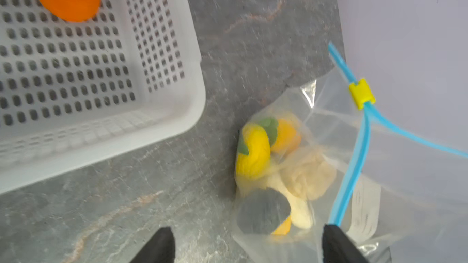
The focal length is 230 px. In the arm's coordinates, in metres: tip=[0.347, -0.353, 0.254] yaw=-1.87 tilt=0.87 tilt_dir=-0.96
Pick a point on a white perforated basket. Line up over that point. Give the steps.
White perforated basket: pixel (39, 94)
Spot straight below the gripper: (127, 185)
Offset right in the image: about -0.092 m
Offset up in the image: about 0.093 m
Image right, in the arm's axes = (cos(yaw), sin(yaw)) = (cos(-1.87), sin(-1.87)) = (-0.295, -0.956)
Image up, in the arm's axes = (-sin(yaw), cos(yaw)) = (0.956, -0.295)
Move = offset right * image right + offset up * image up = -0.092 * (-0.295, -0.956) + 0.093 * (0.956, -0.295) = (0.116, 0.061) m
Goal = tip + move = (0.347, -0.353) + (0.116, 0.061) = (0.463, -0.292) m
Distance to move = sqrt(0.116^2 + 0.061^2) = 0.131 m
Lined up before the move (within 0.02 m)? 0.131 >= 0.02, so no
